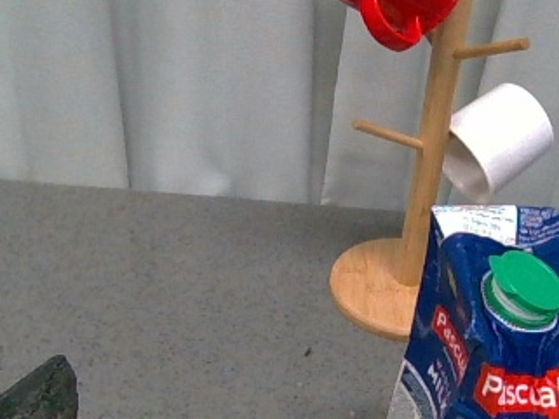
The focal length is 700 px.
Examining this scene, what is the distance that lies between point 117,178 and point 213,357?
28.0 centimetres

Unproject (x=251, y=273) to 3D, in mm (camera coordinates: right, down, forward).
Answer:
(-24, 57, 606)

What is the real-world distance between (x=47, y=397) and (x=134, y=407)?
0.40 metres

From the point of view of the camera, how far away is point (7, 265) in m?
0.60

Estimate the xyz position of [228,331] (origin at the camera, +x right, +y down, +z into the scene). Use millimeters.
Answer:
(-39, 95, 539)

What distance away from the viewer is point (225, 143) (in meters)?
0.69

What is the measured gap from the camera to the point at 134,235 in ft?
2.13

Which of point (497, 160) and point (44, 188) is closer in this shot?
point (497, 160)

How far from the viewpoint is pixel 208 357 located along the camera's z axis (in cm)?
51.2

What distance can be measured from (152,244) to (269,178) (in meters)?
0.14

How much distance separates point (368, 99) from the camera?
2.114 ft

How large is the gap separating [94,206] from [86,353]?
219mm

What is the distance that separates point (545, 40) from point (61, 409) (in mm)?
601

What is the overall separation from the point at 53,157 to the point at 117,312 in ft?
0.77

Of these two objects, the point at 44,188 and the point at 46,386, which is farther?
the point at 44,188

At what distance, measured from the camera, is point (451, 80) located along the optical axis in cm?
48.5

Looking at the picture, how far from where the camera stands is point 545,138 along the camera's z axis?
51.8 centimetres

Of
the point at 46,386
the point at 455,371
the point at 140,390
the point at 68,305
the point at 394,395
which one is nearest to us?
the point at 46,386

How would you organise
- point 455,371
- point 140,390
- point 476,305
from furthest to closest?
1. point 140,390
2. point 455,371
3. point 476,305

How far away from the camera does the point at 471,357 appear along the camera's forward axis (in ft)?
0.89

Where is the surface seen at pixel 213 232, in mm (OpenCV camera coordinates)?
(-62, 22, 663)

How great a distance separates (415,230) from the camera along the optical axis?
21.73 inches

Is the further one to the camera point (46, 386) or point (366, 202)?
point (366, 202)
